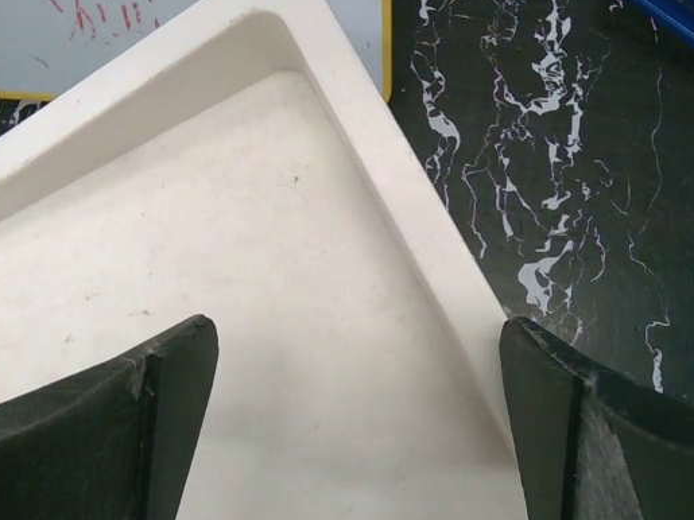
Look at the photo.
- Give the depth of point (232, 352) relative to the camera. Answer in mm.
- 200 millimetres
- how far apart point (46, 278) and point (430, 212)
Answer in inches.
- 5.6 inches
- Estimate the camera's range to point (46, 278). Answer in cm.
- 21.5 centimetres
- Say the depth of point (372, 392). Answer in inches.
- 7.4 inches
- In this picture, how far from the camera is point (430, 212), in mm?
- 160 millimetres
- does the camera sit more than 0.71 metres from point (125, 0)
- no
